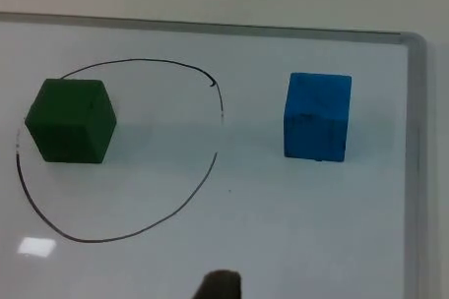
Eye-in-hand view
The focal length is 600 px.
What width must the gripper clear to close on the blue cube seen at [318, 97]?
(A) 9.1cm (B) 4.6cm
(B)
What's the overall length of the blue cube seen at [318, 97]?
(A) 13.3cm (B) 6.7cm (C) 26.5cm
(B)
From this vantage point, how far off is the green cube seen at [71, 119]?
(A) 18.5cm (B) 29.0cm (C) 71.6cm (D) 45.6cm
(D)
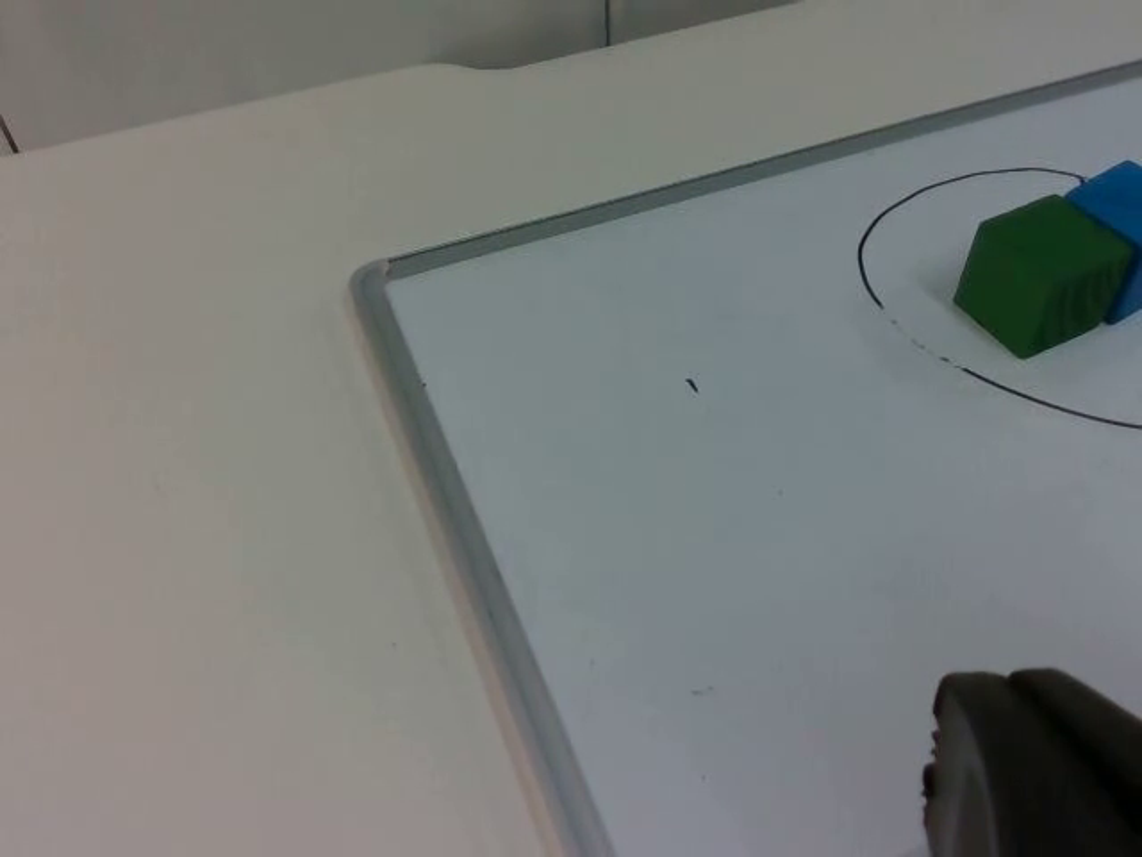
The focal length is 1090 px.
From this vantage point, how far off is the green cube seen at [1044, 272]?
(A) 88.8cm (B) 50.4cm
(B)
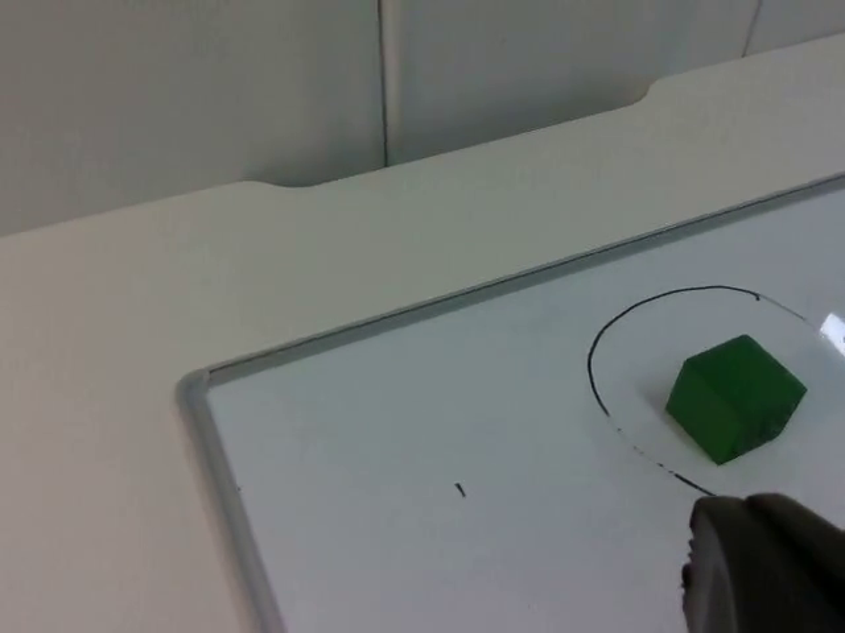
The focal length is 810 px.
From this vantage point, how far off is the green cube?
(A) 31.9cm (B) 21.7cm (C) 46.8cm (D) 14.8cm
(C)
